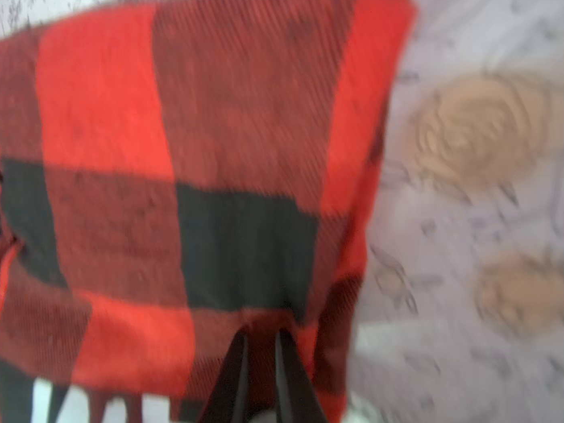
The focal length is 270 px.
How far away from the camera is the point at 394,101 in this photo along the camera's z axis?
78mm

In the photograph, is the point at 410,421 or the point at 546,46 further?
the point at 410,421

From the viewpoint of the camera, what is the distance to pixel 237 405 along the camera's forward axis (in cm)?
6.7

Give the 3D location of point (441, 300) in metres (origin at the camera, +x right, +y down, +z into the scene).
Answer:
(0.044, 0.023, 0.081)

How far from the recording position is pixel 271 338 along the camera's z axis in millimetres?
90

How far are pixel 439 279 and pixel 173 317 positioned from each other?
0.085 m

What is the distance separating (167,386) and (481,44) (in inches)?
5.52

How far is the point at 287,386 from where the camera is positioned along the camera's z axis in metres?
0.071

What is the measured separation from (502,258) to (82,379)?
0.482 feet

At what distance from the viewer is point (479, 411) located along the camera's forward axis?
0.081 m

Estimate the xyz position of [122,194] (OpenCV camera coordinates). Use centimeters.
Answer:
(-5.2, -0.5, 8.4)

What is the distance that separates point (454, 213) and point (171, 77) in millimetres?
84

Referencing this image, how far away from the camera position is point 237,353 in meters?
0.083

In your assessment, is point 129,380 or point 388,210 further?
point 129,380

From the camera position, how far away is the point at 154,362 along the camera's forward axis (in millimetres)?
101

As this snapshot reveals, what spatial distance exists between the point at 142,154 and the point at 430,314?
0.313 ft

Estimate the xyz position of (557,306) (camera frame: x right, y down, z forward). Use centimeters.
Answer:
(6.5, 2.1, 7.0)

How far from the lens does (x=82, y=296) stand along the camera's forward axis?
0.099 meters

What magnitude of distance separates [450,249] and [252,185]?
0.186 feet

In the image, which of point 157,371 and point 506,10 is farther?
point 157,371

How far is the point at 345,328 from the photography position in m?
0.090
